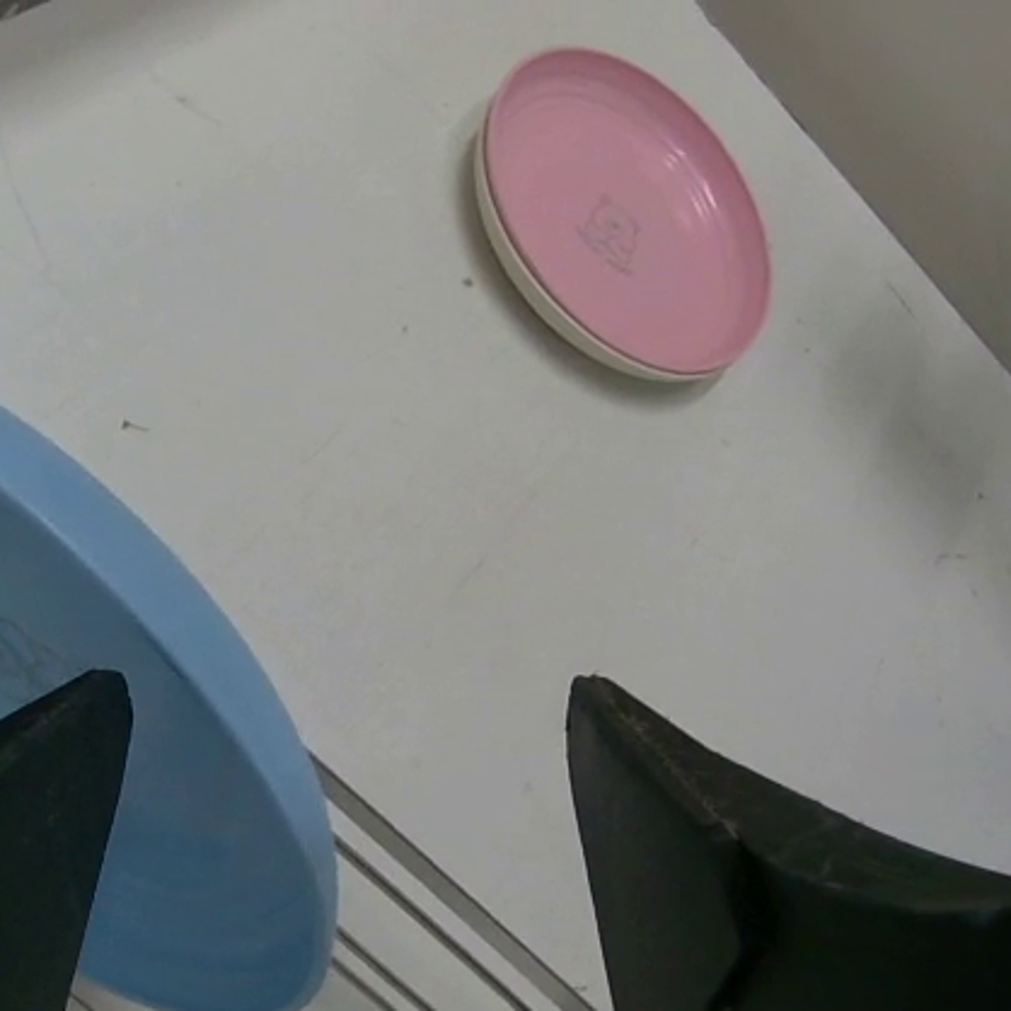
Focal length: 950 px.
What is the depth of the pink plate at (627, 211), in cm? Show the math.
True size ~ 20.2 cm
Edge pixels: (503, 84), (754, 336)
Size in pixels = sqrt((754 - 503)**2 + (336 - 84)**2) = 356 px
Distance from the camera = focal length * true size / size in pixels = 950 * 20.2 / 356 = 53.9 cm
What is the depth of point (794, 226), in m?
0.66
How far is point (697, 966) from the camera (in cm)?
8.5
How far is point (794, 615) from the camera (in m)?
0.53
